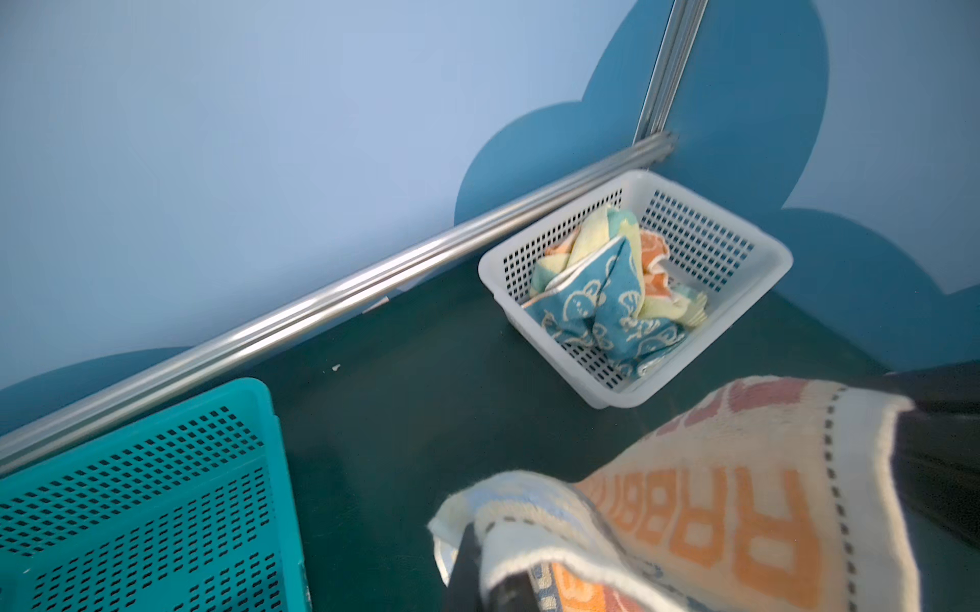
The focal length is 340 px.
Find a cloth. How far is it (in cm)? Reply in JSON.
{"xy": [587, 309], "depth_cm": 44.6}
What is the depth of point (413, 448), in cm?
42.4
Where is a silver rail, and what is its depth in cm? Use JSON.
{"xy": [124, 400], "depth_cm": 38.0}
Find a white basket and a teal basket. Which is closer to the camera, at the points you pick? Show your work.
White basket: at (726, 258), depth ≈ 49.2 cm
Teal basket: at (148, 521), depth ≈ 38.6 cm
Comparison: 38.6 < 49.2
Closer to the camera: teal basket
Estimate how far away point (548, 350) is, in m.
0.37
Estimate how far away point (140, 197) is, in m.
0.32
